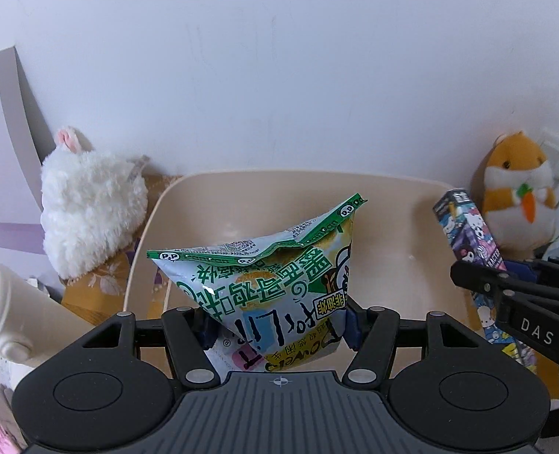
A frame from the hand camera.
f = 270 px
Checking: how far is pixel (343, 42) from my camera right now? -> About 20.8cm
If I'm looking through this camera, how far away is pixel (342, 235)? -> About 11.4cm
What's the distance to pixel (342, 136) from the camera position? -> About 29.5cm
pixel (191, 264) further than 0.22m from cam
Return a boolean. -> False
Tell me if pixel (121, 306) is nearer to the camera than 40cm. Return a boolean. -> True
